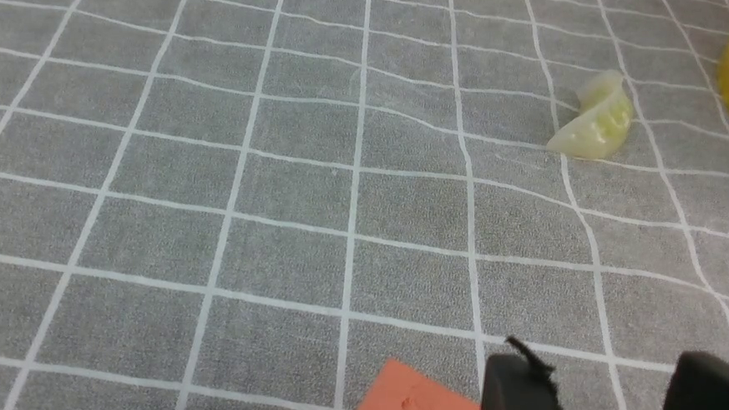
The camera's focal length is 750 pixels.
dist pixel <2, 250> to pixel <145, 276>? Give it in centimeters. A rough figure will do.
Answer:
5 centimeters
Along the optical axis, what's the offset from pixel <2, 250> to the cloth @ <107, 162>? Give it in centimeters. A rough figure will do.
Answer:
4 centimeters
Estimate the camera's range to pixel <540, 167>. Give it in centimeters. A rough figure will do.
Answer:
35 centimeters
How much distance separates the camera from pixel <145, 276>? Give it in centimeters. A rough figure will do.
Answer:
25 centimeters
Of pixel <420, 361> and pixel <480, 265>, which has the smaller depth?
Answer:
pixel <420, 361>
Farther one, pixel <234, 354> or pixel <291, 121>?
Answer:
pixel <291, 121>
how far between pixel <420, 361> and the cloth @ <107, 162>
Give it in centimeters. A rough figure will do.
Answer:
14 centimeters
